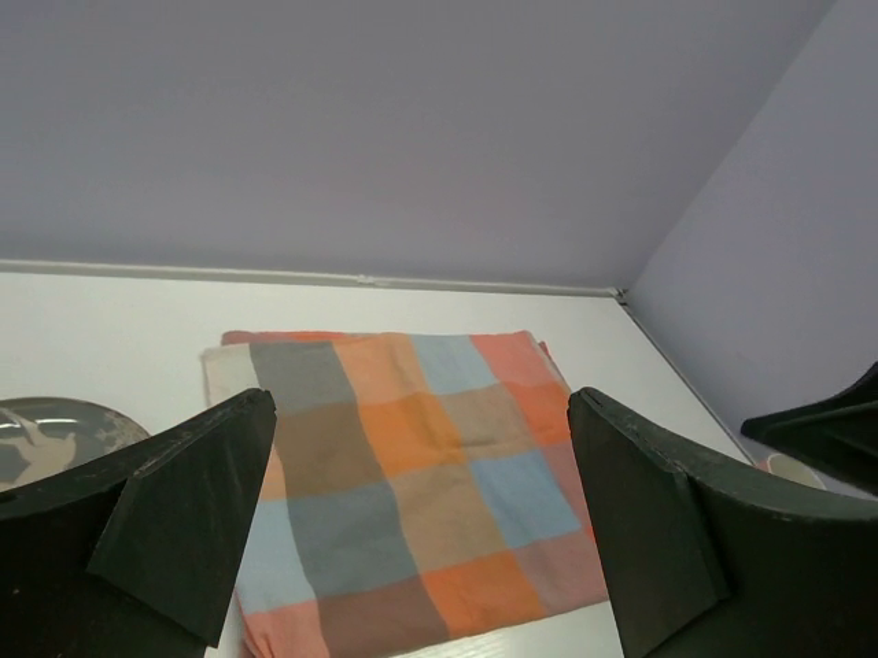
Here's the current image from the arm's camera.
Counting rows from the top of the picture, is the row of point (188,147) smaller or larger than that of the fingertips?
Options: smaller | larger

smaller

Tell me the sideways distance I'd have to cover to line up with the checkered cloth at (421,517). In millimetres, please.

Left by 14 mm

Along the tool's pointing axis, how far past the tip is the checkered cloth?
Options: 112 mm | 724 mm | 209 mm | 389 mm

112 mm

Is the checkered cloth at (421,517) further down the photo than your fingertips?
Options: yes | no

yes

